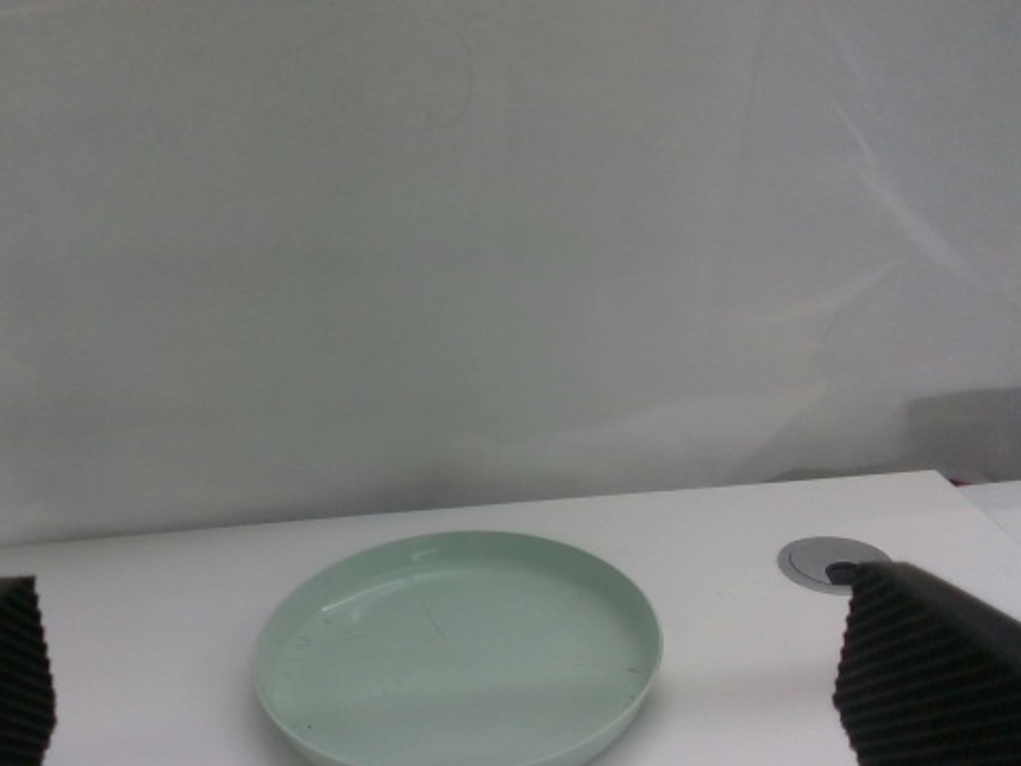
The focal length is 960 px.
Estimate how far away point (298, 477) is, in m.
0.619
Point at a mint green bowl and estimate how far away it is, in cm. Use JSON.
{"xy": [462, 650], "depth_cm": 45.7}
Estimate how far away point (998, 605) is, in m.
0.463
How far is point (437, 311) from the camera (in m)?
0.588
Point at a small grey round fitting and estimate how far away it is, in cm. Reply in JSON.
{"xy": [817, 554], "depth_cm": 52.1}
